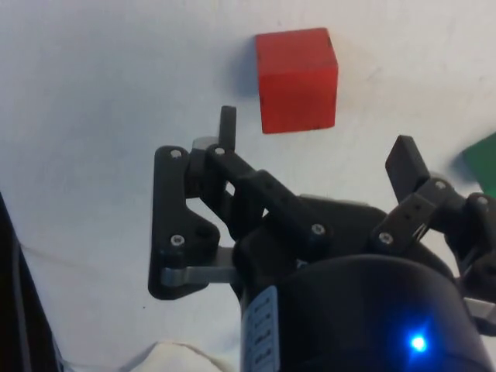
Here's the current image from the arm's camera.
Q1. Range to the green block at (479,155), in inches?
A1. I'd say 15.5in.

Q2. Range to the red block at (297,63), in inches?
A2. I'd say 11.7in.

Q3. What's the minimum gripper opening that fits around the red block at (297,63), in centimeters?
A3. 4.8cm or so.

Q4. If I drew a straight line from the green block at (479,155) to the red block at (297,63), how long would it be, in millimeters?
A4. It comes to 194mm.

